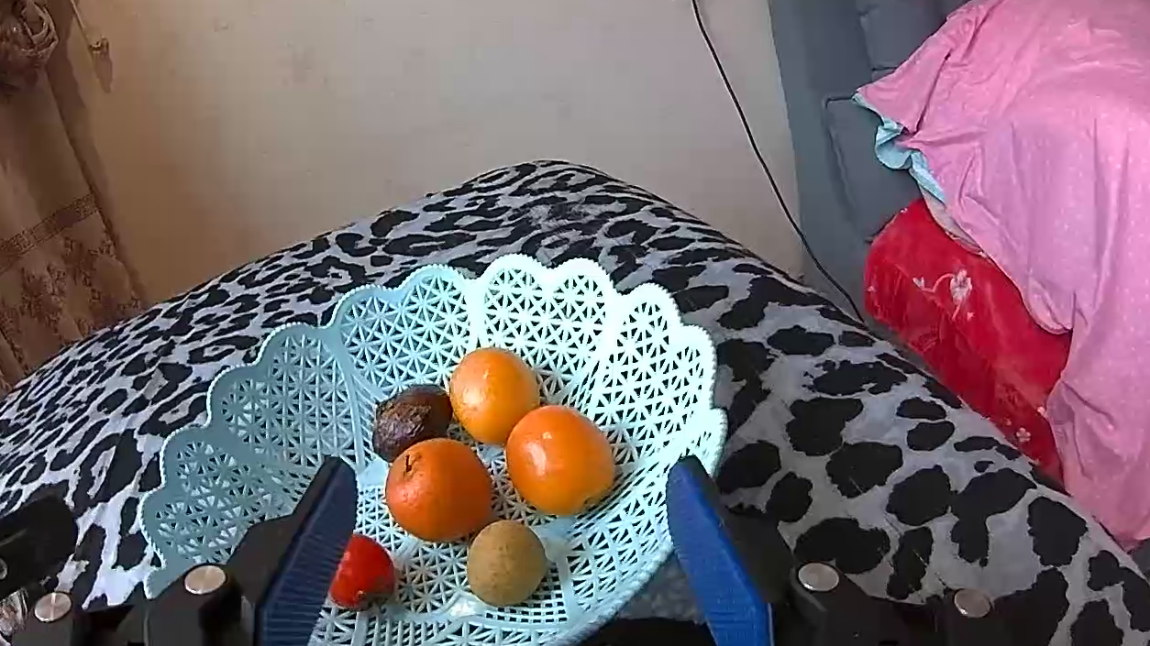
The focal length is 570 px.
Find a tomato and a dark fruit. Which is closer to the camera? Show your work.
Tomato: pixel (367, 573), depth ≈ 17.5 cm
Dark fruit: pixel (418, 416), depth ≈ 23.1 cm
Depths: 17.5 < 23.1
Answer: tomato
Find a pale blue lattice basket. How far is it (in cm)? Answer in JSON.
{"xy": [616, 357], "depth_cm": 23.2}
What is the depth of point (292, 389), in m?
0.260
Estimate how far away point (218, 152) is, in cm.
114.4
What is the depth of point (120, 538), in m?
0.243
